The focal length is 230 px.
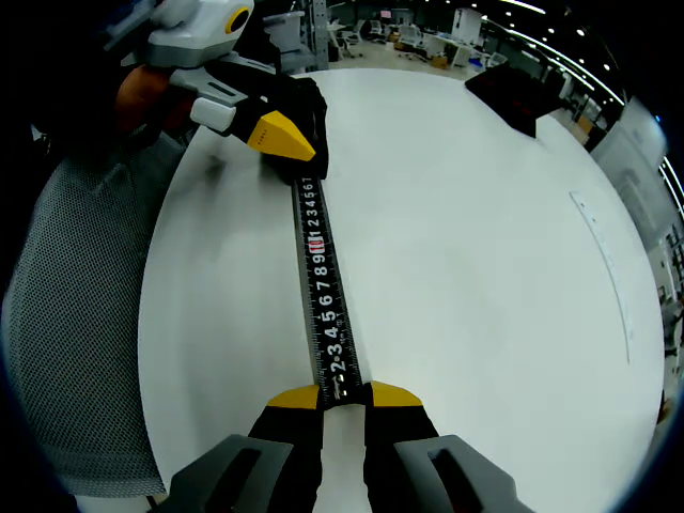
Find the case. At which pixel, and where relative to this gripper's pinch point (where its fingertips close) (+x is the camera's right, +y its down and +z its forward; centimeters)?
[308, 112], offset (-3.4, -19.3, 2.7)

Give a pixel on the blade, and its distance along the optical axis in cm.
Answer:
(322,278), 13.9 cm

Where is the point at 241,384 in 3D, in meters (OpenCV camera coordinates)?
(-0.066, 0.072, 0.121)

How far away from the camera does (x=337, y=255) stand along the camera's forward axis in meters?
0.158

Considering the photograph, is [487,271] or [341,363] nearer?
[341,363]

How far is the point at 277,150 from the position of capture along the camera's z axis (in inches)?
5.80

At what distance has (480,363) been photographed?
0.122 meters

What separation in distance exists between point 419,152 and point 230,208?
199mm

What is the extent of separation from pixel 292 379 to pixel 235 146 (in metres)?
0.274

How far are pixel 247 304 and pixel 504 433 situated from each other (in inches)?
8.18

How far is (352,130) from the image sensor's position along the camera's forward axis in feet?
0.770

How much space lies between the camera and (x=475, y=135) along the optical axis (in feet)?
0.767

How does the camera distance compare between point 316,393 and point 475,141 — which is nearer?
point 316,393

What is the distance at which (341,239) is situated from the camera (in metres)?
0.163

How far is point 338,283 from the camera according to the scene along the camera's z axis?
139mm

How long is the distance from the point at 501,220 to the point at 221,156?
1.038 ft

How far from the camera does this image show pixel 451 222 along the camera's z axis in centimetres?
16.5

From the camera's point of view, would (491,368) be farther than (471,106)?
No

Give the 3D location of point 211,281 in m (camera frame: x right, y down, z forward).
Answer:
(-0.100, 0.008, 0.150)
